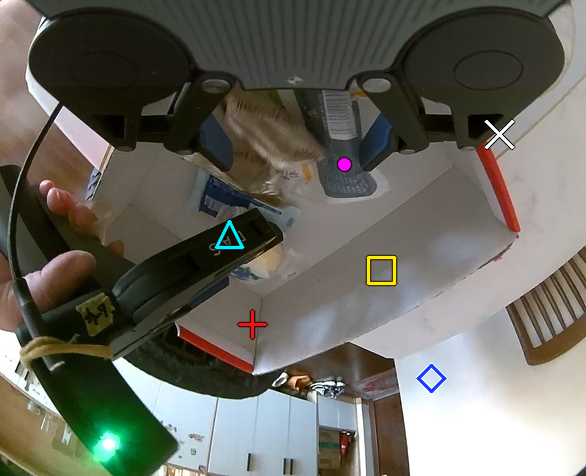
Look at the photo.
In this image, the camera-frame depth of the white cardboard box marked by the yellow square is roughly 0.229 m.
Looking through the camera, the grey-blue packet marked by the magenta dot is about 0.170 m away.
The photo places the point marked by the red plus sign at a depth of 0.301 m.
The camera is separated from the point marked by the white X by 0.204 m.
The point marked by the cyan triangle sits 0.122 m from the camera.
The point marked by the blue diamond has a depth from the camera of 0.934 m.
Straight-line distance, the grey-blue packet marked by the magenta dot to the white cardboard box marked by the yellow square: 0.106 m.
